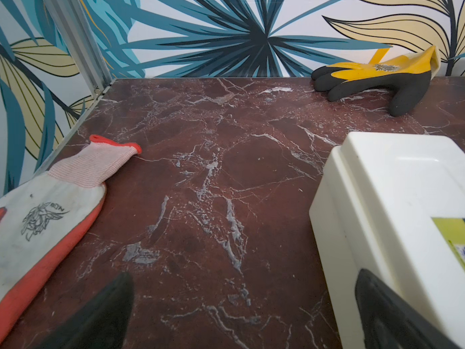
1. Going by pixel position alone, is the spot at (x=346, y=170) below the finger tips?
no
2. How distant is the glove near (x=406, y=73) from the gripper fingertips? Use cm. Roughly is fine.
37 centimetres
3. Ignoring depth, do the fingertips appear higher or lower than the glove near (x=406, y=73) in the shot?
lower
